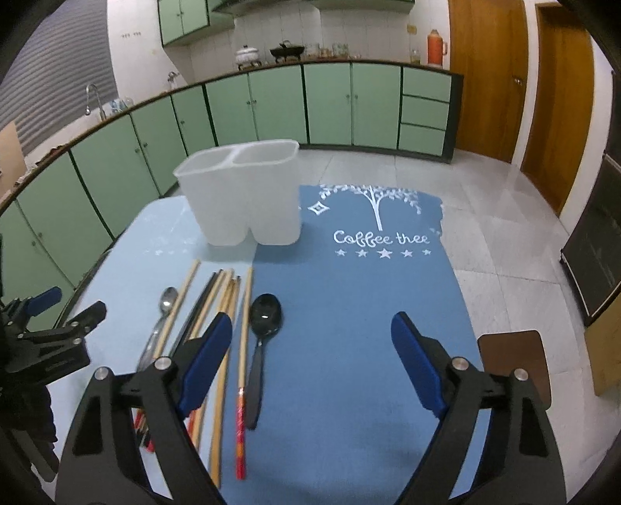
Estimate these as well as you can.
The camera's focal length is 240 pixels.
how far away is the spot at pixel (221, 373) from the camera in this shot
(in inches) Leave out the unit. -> 7.7
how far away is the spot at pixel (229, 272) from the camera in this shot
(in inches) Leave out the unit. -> 11.3
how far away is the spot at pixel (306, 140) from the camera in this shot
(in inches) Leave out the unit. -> 72.9
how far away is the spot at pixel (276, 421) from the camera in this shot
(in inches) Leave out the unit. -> 6.5
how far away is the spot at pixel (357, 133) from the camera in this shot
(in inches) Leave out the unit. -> 66.7
